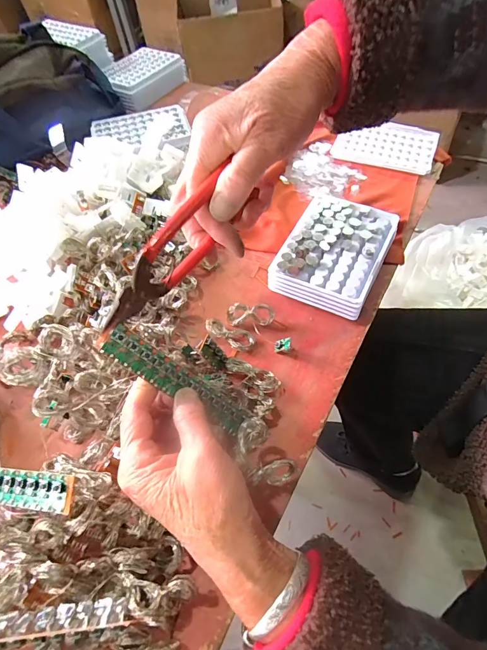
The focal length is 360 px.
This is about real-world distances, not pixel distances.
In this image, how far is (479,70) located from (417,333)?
10.42 inches

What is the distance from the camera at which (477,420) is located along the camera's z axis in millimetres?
342

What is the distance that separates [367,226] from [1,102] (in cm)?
46.0

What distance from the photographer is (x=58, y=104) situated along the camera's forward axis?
534 millimetres

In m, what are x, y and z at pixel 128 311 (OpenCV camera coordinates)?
(-0.070, -0.005, 0.237)

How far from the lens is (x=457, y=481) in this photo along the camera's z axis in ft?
1.115

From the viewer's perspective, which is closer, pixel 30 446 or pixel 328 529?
pixel 30 446

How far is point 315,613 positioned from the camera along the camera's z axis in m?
0.176

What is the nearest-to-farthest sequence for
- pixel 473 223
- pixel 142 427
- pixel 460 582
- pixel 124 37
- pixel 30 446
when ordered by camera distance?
pixel 142 427 < pixel 30 446 < pixel 460 582 < pixel 473 223 < pixel 124 37

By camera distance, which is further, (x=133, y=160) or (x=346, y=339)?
(x=133, y=160)

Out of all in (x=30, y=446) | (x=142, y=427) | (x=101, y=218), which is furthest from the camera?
(x=101, y=218)

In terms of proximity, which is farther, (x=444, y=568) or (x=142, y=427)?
(x=444, y=568)

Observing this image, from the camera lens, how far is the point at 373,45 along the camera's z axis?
0.743 ft

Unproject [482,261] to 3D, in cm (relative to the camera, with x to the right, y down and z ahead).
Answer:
(58.7, -14.3, 87.2)

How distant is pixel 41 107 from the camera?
1.705ft

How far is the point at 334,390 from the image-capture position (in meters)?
0.308

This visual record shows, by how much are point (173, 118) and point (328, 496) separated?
72.7cm

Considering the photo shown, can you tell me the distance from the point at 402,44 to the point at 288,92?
0.242 feet

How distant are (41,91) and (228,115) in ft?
1.358

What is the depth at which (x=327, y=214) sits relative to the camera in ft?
1.295

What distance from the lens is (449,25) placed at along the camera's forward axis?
235 mm

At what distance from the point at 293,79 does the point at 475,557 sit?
2.767 ft

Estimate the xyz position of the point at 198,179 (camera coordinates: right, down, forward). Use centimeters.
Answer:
(-2.6, -8.8, 24.3)
